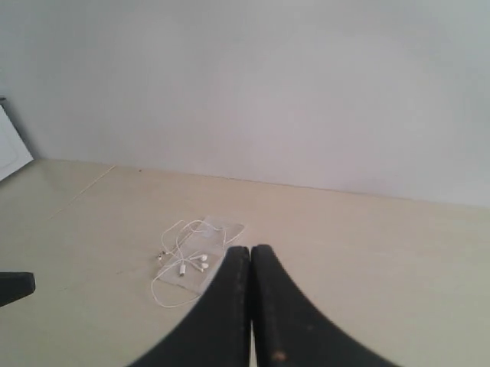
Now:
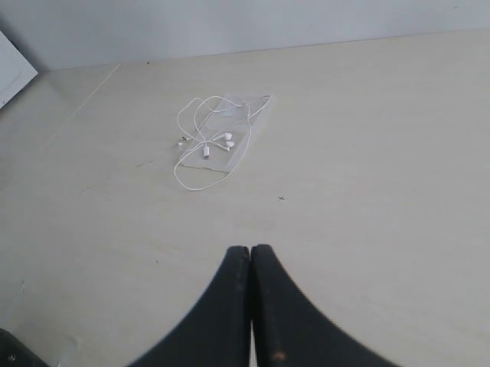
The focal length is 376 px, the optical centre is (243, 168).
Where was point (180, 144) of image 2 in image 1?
[159, 258]
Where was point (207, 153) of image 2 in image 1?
[182, 271]
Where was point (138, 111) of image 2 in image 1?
[124, 216]
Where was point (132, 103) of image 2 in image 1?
[120, 207]
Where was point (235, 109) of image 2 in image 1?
[213, 232]
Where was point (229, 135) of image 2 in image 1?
[205, 257]
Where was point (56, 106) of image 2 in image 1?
[46, 196]
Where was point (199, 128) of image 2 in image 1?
[179, 245]
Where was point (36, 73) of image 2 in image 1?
[31, 158]
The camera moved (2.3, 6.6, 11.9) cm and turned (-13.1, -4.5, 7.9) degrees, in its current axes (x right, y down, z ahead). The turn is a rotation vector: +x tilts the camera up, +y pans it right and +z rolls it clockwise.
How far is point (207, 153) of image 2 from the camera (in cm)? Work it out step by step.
Same point in image 1: (182, 271)
Lens distortion: small
Without the rotation = (182, 271) rotated by (13.1, 4.5, -7.9) degrees = (222, 187)
Parallax in y = 187 - 153 = 34 px
Pixels from centre = 187 - 168 = 19 px
Depth = (focal length * move down - pixels from centre * move ahead) / parallax = (376 * 6.6 - 19 * 11.9) / 34 = (2481.6 - 226.1) / 34 = 2255.5 / 34 = 66.3 cm
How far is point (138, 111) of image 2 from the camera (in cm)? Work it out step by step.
Same point in image 1: (124, 216)
Lens distortion: small
Without the rotation = (124, 216) rotated by (13.1, 4.5, -7.9) degrees = (158, 143)
Parallax in y = 143 - 111 = 32 px
Pixels from centre = 143 - 168 = -25 px
Depth = (focal length * move down - pixels from centre * move ahead) / parallax = (376 * 6.6 - (-25) * 11.9) / 32 = (2481.6 - (-297.5)) / 32 = 2779.1 / 32 = 86.8 cm
